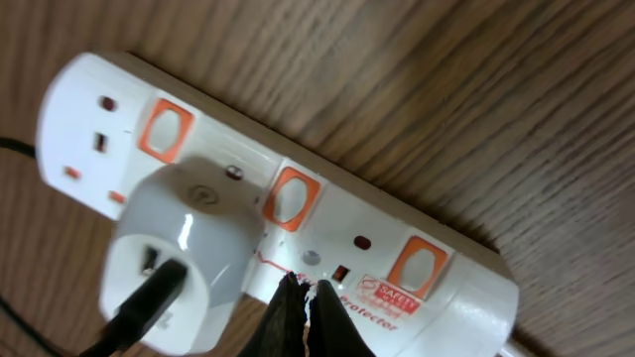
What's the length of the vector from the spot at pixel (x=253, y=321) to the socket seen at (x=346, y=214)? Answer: Approx. 4.3 inches
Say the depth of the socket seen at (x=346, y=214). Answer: Approx. 4.8 inches
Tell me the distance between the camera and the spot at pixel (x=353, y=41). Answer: Approx. 4.7 inches
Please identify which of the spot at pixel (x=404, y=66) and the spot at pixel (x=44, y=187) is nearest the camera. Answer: The spot at pixel (x=404, y=66)
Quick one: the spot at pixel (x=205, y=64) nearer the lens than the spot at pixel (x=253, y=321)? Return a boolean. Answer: True
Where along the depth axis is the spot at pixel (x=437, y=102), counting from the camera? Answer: Approx. 4.8 inches
